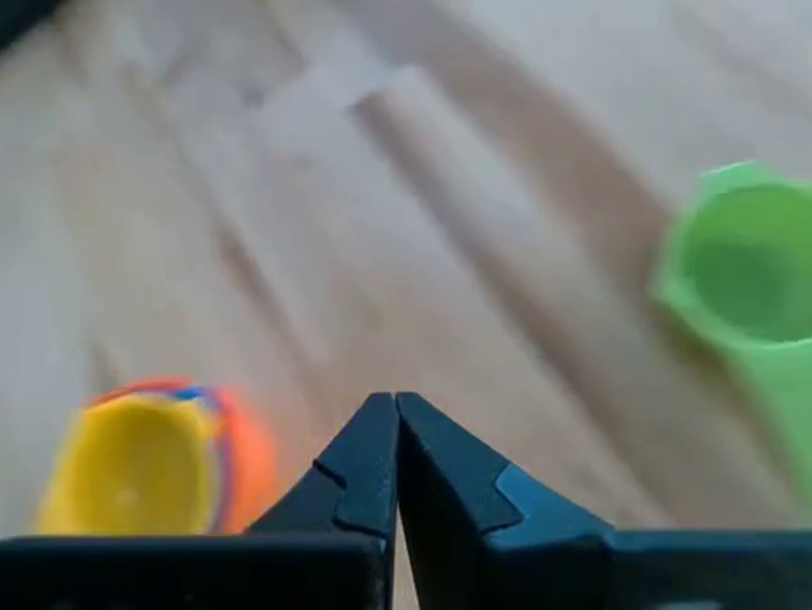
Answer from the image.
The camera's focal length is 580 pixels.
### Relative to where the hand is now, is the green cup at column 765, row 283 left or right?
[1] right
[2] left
1

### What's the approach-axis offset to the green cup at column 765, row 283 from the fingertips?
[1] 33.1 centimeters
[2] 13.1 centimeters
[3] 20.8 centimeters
2

